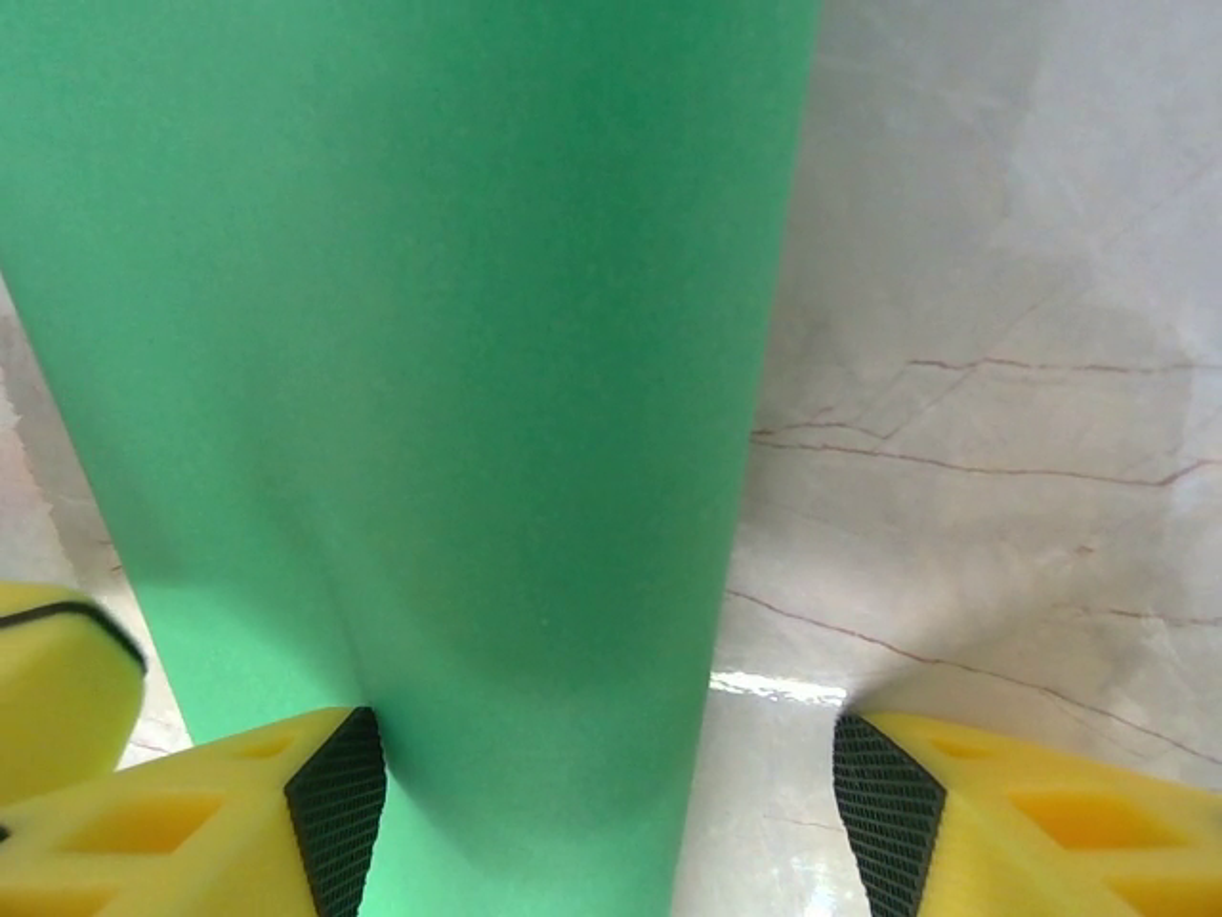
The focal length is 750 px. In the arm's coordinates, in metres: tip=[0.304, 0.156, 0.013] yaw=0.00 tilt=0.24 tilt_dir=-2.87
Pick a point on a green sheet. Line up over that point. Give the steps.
Green sheet: pixel (392, 285)
Where the gripper would land: (613, 744)
Gap right in the picture ≈ -0.020 m
Gap up in the picture ≈ 0.057 m
Picture right, in the arm's axes = (cos(yaw), sin(yaw)) = (cos(0.00), sin(0.00)) = (1.000, 0.000)
Picture up, in the arm's axes = (-sin(yaw), cos(yaw)) = (0.000, 1.000)
Move = gap right × picture right + gap up × picture up = -0.020 × (1.000, 0.000) + 0.057 × (0.000, 1.000) = (-0.020, 0.057) m
Target = tip + move = (0.304, 0.156) + (-0.020, 0.057) = (0.284, 0.213) m
Distance to move = √((-0.020)² + 0.057²) = 0.060 m
Lined up to begin with (within 0.02 m)? 0.060 ≥ 0.02, so no
